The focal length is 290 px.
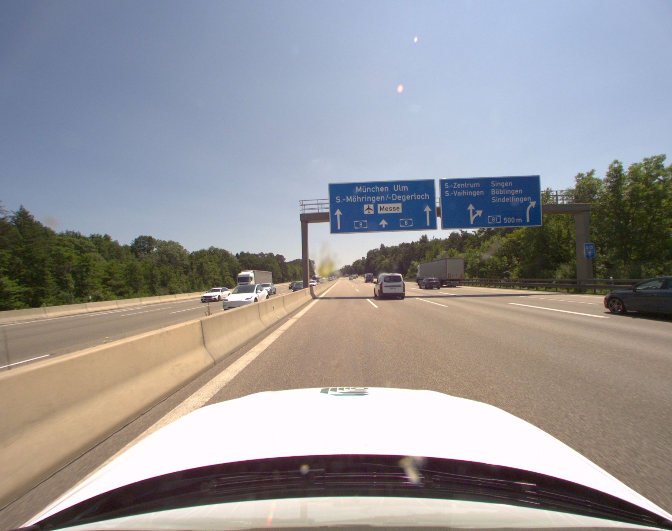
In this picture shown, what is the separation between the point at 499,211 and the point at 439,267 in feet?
62.4

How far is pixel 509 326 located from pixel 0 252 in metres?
64.9

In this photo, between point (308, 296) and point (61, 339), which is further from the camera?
point (308, 296)

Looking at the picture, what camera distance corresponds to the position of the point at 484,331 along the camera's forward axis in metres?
7.89

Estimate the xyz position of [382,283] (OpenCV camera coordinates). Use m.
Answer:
(3.08, 1.16, 19.21)

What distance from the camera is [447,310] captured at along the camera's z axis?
502 inches

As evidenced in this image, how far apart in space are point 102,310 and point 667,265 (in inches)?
1920

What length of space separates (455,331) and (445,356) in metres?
2.60

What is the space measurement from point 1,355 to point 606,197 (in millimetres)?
43785

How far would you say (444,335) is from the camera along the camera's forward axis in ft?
24.3

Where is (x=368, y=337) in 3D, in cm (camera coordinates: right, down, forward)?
(82, 180, 737)

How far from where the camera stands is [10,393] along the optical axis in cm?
224

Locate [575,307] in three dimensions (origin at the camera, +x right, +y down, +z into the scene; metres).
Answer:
(10.62, 1.87, 12.82)

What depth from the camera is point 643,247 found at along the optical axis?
2798 cm

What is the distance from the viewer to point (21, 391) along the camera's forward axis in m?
2.33

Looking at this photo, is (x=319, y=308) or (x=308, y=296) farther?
(x=308, y=296)

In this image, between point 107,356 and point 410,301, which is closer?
point 107,356

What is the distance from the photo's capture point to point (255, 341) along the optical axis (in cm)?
722

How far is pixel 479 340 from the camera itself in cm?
677

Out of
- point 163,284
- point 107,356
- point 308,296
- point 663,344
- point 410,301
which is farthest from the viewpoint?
point 163,284

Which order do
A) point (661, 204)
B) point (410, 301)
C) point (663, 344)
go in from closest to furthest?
point (663, 344), point (410, 301), point (661, 204)

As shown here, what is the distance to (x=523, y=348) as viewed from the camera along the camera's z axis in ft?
19.5

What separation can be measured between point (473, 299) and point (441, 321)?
33.6 feet
